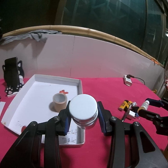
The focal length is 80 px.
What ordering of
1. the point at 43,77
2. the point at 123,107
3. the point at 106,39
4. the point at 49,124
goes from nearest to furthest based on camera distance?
the point at 49,124 → the point at 123,107 → the point at 43,77 → the point at 106,39

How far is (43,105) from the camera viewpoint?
0.259 m

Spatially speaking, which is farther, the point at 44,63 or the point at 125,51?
the point at 125,51

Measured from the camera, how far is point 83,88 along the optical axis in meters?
0.407

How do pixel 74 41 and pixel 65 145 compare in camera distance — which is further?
pixel 74 41

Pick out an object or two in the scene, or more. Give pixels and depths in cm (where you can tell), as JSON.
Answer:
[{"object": "cardboard tube", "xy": [59, 102]}, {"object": "white round jar", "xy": [83, 110], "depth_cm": 7.9}, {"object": "white tray", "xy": [80, 88], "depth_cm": 34.7}, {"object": "white plug", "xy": [131, 114], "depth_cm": 25.8}, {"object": "phone stand", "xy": [21, 70], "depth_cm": 30.4}]

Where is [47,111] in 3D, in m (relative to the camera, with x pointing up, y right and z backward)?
(-0.095, -0.126, -0.242)

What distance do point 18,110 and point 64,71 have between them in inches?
12.44

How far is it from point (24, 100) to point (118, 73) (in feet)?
2.046

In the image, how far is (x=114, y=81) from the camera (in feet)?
1.722

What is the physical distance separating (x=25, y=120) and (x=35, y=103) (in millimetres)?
85

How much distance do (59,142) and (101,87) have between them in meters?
0.348

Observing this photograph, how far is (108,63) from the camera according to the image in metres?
0.504

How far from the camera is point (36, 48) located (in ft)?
1.043

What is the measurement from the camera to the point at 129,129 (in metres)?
0.061

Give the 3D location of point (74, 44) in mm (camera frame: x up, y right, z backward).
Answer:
(207, -51, -375)

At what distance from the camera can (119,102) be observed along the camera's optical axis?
35.2cm

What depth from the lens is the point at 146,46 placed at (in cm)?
68.4
